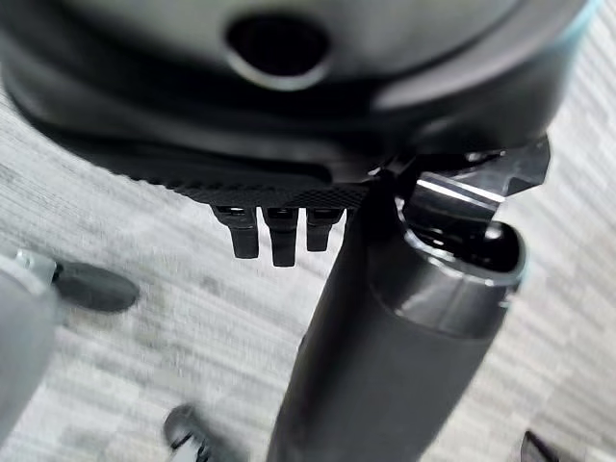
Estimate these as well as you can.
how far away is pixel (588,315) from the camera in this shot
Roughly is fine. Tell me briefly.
I'd say 90 centimetres.
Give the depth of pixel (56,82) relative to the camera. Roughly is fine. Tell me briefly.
Approximately 5 centimetres.
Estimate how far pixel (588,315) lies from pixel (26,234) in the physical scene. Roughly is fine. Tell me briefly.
Estimated: 140 centimetres.
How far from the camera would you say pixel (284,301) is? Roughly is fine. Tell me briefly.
It's roughly 60 centimetres from the lens.
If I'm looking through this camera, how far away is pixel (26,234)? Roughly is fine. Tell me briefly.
Roughly 47 centimetres from the viewpoint.
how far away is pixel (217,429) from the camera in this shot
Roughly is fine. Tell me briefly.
Approximately 58 centimetres.
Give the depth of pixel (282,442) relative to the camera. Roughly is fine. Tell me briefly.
Close to 9 centimetres.
